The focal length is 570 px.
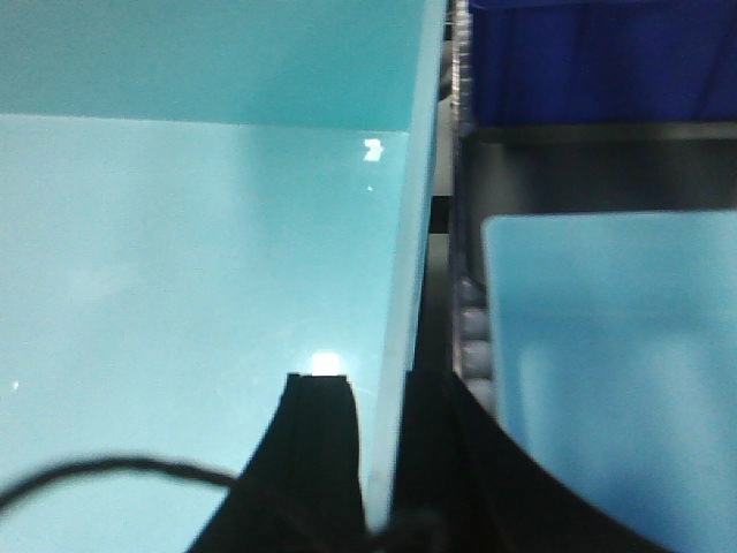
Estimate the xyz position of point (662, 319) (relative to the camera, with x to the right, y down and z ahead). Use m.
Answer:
(0.200, 0.042, 0.389)

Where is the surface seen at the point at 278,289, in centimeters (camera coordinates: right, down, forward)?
(-3.2, 1.2, 20.5)

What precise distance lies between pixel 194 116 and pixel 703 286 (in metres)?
0.326

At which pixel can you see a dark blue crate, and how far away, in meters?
(599,58), 0.548 meters

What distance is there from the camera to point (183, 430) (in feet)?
0.658

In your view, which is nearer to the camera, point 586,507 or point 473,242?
point 586,507

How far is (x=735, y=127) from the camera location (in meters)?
0.523

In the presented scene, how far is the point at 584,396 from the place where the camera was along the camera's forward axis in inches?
14.30

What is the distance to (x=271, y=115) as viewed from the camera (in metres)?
0.220

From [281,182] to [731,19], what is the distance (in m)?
0.444

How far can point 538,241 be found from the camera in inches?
13.18

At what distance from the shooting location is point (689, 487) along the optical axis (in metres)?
0.324

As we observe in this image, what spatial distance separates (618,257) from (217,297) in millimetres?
256

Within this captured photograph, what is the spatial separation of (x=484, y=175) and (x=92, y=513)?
0.482m

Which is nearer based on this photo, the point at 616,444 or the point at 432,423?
the point at 432,423

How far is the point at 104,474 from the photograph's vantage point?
0.702 ft

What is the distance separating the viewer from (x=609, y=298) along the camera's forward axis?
38.6 cm

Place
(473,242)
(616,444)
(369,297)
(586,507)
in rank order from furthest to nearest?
(473,242)
(616,444)
(369,297)
(586,507)
